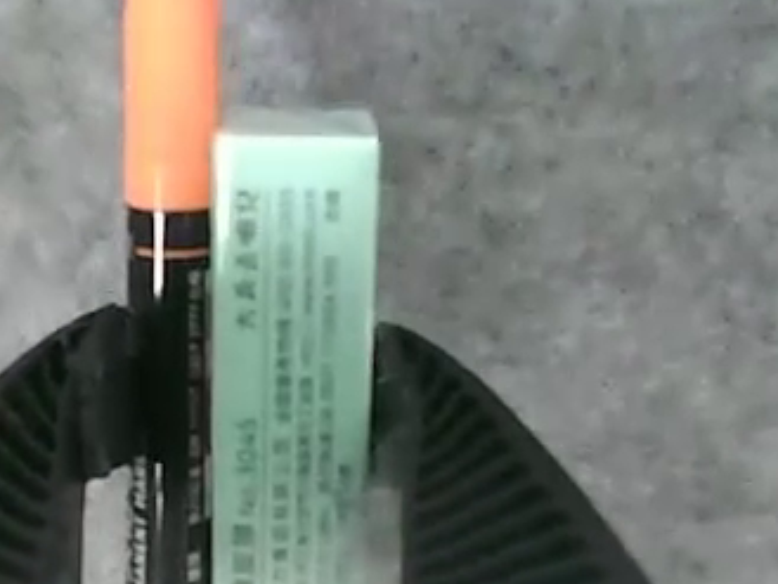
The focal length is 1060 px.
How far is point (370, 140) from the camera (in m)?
0.110
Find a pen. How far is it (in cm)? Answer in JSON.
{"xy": [173, 62], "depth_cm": 11.3}
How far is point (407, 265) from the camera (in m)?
0.161
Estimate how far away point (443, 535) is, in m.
0.095
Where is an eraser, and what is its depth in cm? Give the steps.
Pixel: (296, 320)
Endpoints: (213, 396), (369, 399)
Apparent span = sqrt((369 - 213)**2 + (399 - 396)**2) = 156 px
Real span ~ 1.7 cm
Distance from the camera = focal length * real span / apparent span = 1060 * 1.7 / 156 = 11.6 cm
